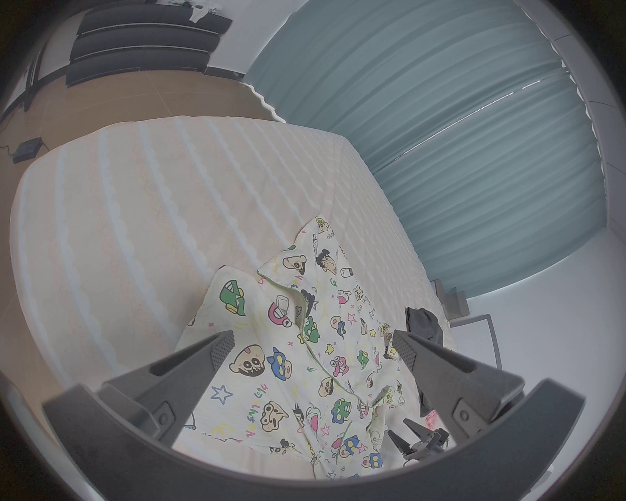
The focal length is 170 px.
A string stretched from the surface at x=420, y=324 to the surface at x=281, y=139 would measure 85.1 cm.
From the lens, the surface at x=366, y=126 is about 110.4 cm away.
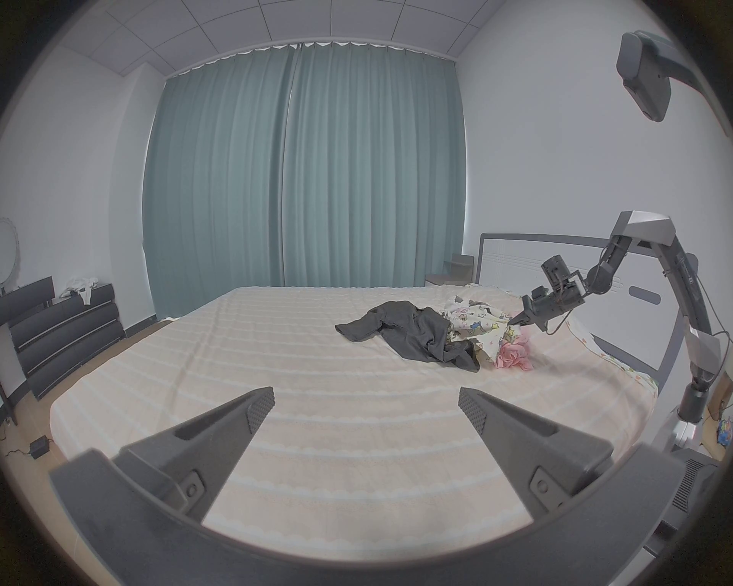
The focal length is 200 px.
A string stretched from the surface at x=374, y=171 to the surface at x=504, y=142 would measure 106.6 cm.
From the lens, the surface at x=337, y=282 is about 172.5 cm away.
